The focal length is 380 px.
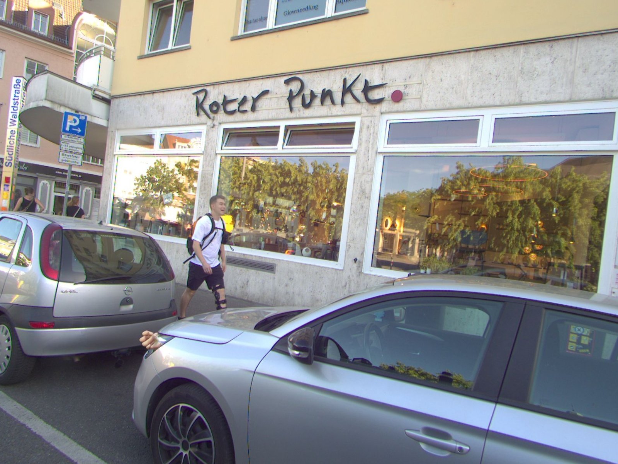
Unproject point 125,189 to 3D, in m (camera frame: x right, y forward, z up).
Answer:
(-5.01, 10.25, 1.11)

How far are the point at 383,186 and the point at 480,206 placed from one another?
1074 centimetres

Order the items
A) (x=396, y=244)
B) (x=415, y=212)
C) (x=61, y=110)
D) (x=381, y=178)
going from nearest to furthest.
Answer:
(x=381, y=178) < (x=61, y=110) < (x=415, y=212) < (x=396, y=244)

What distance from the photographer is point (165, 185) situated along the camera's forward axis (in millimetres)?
11475

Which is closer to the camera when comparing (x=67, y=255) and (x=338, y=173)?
(x=67, y=255)

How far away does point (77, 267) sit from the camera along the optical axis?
3.57 meters

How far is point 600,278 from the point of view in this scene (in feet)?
20.2

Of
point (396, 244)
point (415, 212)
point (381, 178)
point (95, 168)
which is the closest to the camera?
point (381, 178)

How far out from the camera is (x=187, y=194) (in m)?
15.9

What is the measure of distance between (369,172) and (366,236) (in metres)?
1.04

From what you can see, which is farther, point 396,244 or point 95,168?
point 95,168

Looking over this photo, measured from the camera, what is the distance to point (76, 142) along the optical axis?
7.44 metres

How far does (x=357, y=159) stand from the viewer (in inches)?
260

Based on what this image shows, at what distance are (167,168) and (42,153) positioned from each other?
17459mm

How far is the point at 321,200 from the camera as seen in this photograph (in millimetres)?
12504

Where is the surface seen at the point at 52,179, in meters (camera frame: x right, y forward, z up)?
(-16.34, 23.80, 3.24)

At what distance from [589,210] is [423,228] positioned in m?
4.16

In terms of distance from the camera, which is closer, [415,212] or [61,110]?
[61,110]

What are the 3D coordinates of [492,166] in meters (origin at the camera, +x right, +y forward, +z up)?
(3.03, 6.46, 1.04)

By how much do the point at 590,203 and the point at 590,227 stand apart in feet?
1.98

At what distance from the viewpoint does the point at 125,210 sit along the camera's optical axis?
9.94 metres

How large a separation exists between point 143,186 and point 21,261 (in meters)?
7.99

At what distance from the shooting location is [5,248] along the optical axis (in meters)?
3.53
